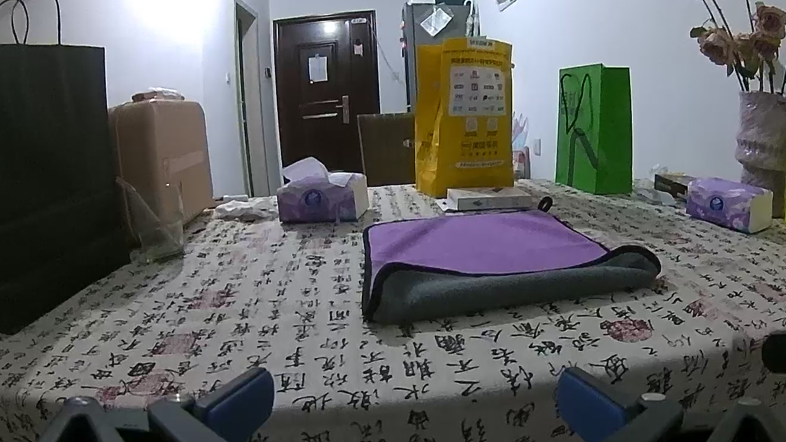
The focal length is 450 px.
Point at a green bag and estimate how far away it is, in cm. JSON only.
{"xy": [595, 156], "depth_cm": 82.3}
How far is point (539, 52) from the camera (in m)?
2.02
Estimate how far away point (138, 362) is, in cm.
30.1
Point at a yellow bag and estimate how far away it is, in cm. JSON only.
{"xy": [463, 76], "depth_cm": 75.4}
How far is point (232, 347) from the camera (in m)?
0.33
